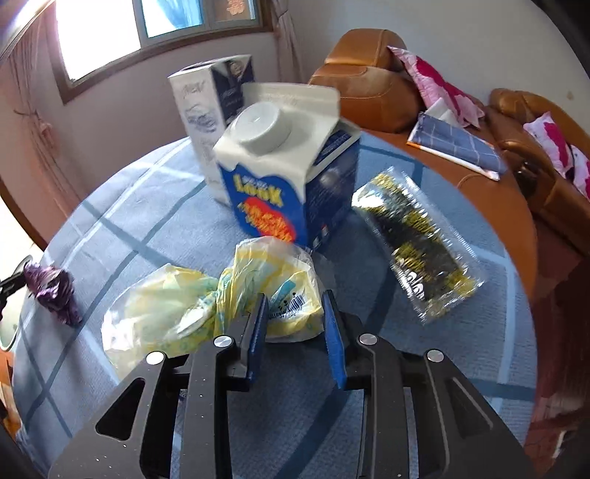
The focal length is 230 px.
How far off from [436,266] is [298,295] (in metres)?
0.094

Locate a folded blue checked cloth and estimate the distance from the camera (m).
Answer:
(461, 147), 0.601 m

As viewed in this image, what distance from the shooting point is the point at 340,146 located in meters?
0.121

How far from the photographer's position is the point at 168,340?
0.092 m

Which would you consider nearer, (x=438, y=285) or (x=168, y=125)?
(x=438, y=285)

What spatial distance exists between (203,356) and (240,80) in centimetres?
15.5

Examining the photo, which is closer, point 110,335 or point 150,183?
point 110,335

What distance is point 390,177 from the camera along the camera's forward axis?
0.178m

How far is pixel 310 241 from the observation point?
0.473 feet

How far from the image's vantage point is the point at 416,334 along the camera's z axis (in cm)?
11.8

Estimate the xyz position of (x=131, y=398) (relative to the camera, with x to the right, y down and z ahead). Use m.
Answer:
(-0.052, 0.051, 0.047)

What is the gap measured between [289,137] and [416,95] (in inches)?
43.48

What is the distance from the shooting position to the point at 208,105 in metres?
0.126

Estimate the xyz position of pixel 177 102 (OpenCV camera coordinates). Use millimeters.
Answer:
(-90, -110, 138)

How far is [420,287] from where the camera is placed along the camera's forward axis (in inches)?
5.19

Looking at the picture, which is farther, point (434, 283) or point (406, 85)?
point (406, 85)

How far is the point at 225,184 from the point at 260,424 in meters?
0.158

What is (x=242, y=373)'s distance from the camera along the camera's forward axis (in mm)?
64
